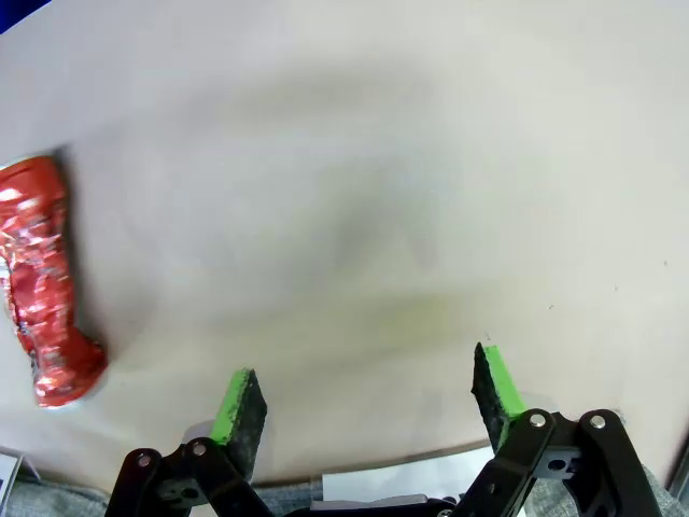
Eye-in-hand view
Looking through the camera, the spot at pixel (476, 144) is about 16 centimetres away.
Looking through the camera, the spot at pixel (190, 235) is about 17 centimetres away.
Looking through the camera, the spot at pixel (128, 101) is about 15 centimetres away.
